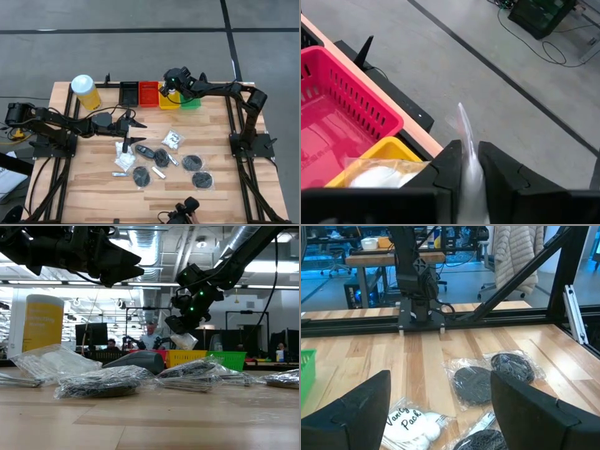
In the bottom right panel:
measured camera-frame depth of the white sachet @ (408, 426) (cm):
29.9
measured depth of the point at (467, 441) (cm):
28.1
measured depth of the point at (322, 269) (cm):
418.2
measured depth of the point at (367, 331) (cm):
57.7
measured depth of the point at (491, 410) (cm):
35.5
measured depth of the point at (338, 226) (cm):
387.1
